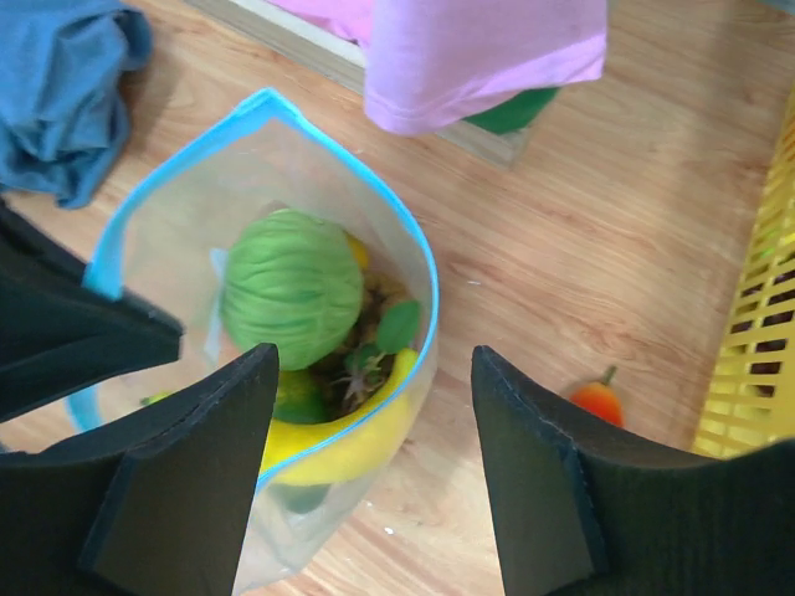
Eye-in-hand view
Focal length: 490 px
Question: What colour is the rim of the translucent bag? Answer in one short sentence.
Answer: The rim of the bag is light blue.

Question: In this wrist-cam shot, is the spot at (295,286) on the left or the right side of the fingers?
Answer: Left.

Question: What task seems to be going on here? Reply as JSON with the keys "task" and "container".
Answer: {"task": "putting food items into a bag or taking them out", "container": "translucent bag"}

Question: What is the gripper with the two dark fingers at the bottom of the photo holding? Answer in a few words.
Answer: Nothing, it's empty.

